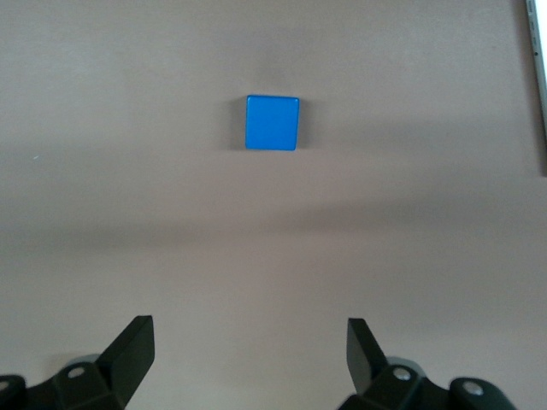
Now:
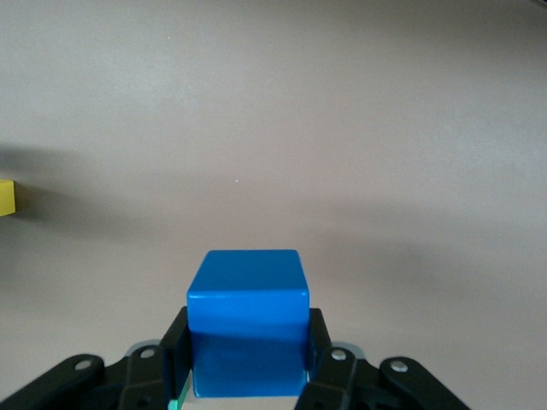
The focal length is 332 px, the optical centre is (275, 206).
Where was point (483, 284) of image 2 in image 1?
[382, 221]
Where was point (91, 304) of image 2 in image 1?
out of view
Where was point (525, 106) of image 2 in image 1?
out of view
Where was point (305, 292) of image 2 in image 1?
moved
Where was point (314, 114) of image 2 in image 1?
[97, 48]
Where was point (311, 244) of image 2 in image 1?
[157, 219]
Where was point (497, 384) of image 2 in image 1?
[424, 328]
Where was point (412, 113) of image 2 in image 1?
[228, 16]
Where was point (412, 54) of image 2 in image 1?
out of view
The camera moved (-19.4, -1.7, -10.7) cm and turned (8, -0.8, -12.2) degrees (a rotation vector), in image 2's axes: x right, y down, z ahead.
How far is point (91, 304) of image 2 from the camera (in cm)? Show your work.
Same point in image 1: out of view, so can't triangulate
Estimated depth ≈ 52.7 cm
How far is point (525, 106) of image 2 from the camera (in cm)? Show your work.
Same point in image 1: out of view, so can't triangulate
Estimated depth ≈ 44.8 cm
